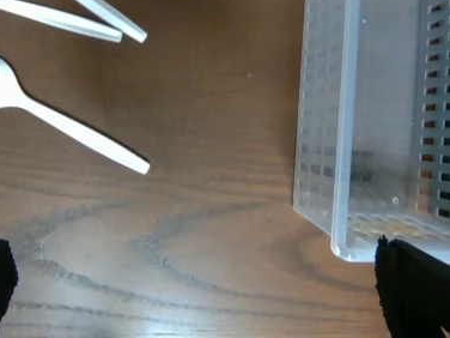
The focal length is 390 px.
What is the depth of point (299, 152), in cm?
30.0
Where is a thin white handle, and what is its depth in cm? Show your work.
Pixel: (93, 139)
Opposite edges: (26, 102), (148, 169)
Span in the image = √((148 − 26)² + (169 − 102)²) = 139 px
True span ≈ 9.9 cm
Distance from the camera = focal length × true span / span in the image = 390 × 9.9 / 139 = 27.8 cm
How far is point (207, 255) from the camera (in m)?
0.295
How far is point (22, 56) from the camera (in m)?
0.276
